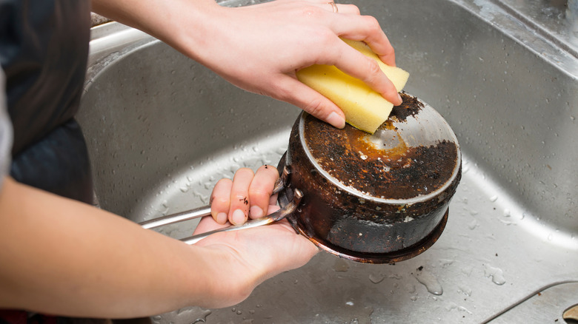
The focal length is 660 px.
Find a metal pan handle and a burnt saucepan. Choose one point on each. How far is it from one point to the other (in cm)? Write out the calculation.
Metal pan handle: at (233, 228), depth: about 62.0 cm
Burnt saucepan: at (364, 185), depth: about 56.6 cm
Offset in the image plane: about 12.5 cm
Depth offset = 62.0 - 56.6 = 5.4 cm
Straight-line distance = sqrt(offset in the image plane^2 + depth offset^2) = sqrt(12.5^2 + 5.4^2) = 13.6 cm
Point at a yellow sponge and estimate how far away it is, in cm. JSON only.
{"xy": [355, 89], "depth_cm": 61.4}
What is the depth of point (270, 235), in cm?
62.6
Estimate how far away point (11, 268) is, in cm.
38.4
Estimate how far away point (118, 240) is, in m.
0.428
